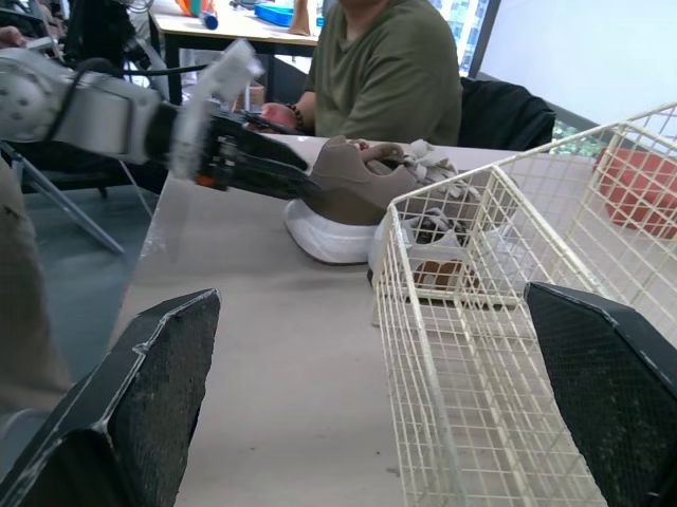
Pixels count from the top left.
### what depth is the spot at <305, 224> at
39.2cm

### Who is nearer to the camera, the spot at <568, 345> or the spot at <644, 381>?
The spot at <644, 381>

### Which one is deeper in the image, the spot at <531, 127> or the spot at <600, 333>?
The spot at <531, 127>

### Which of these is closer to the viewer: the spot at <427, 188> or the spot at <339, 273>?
The spot at <427, 188>

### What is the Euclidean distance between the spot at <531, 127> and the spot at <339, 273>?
72.2cm

